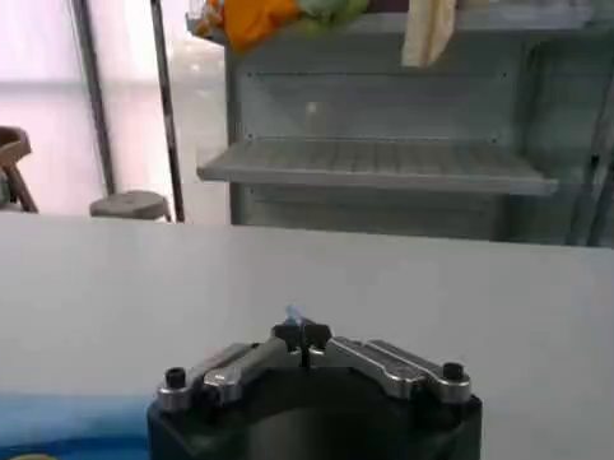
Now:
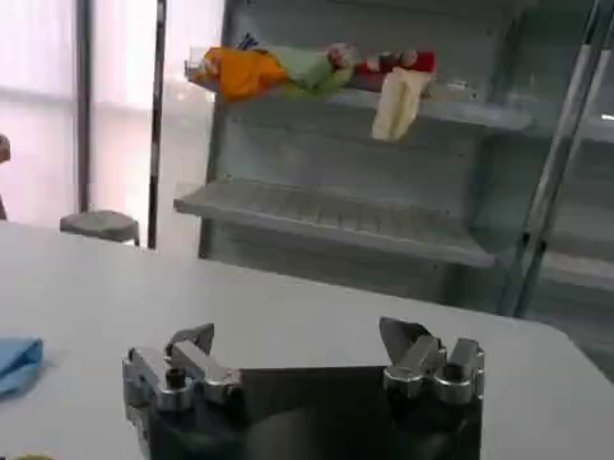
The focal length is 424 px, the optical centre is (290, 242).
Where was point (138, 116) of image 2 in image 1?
[149, 88]
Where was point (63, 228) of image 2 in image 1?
[93, 214]
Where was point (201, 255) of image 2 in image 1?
[234, 222]
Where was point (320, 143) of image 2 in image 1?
[344, 84]
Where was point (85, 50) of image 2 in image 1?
[85, 25]
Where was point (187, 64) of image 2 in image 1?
[189, 16]
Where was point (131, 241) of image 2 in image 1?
[163, 218]
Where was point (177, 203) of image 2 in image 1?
[200, 171]
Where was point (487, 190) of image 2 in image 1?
[539, 109]
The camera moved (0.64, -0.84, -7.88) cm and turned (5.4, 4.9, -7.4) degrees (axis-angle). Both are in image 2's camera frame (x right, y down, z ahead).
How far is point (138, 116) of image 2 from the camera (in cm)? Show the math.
Same point in image 1: (149, 88)
Lens distortion: small
With the camera's turn undone = (149, 88) rotated by (-5.4, -4.9, 7.4) degrees = (131, 109)
Shift in x = 131 - 138 = -7 px, too small to triangulate
Depth: about 179.9 cm
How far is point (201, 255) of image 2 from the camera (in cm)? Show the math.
Same point in image 1: (234, 222)
Lens distortion: small
With the camera's turn undone = (234, 222) rotated by (-5.4, -4.9, 7.4) degrees = (197, 252)
Shift in x = 197 - 201 = -4 px, too small to triangulate
Depth: about 163.1 cm
